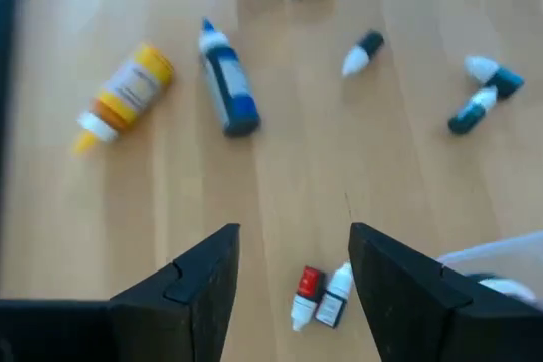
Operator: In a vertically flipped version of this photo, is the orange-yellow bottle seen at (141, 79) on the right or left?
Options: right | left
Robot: left
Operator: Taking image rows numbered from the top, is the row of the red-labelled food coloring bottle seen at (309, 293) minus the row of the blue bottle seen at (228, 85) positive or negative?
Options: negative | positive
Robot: positive
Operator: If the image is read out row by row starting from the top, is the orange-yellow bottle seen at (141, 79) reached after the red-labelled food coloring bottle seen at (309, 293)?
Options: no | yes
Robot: no
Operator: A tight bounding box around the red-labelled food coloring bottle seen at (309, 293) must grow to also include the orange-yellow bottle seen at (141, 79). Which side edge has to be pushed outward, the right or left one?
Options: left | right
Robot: left
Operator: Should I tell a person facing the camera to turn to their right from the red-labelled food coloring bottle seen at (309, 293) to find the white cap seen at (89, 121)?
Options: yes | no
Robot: yes
